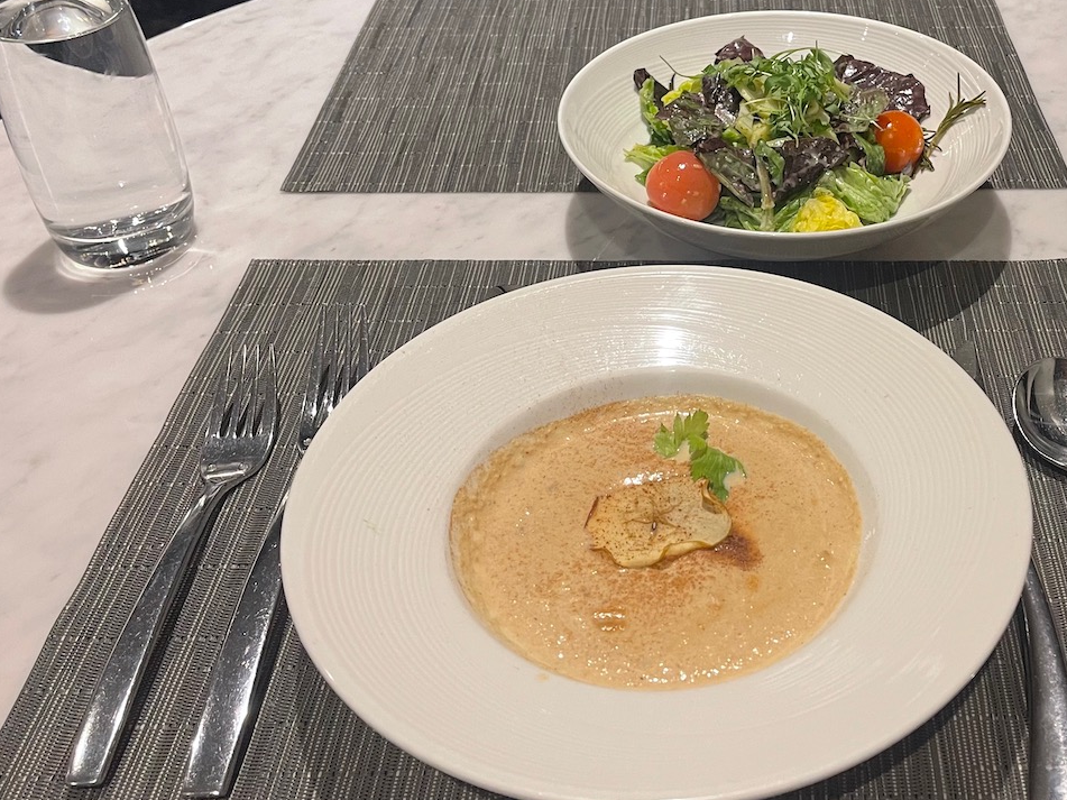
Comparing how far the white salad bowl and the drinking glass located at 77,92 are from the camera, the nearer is the drinking glass.
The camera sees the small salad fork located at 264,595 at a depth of 58.7 centimetres.
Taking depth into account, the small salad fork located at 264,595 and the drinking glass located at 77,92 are 26.2 centimetres apart.
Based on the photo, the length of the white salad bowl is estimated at 22.3 centimetres.
